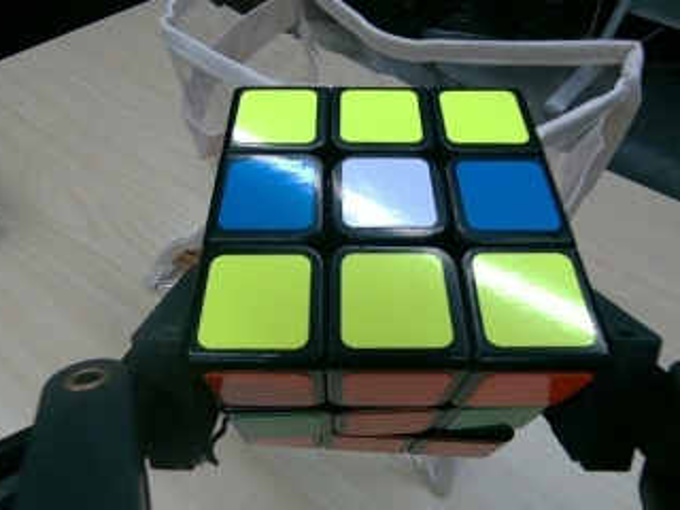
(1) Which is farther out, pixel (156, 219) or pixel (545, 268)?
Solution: pixel (156, 219)
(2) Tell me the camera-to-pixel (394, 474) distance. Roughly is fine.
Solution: 27 centimeters
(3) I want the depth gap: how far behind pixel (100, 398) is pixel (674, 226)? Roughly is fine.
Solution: 36 centimeters
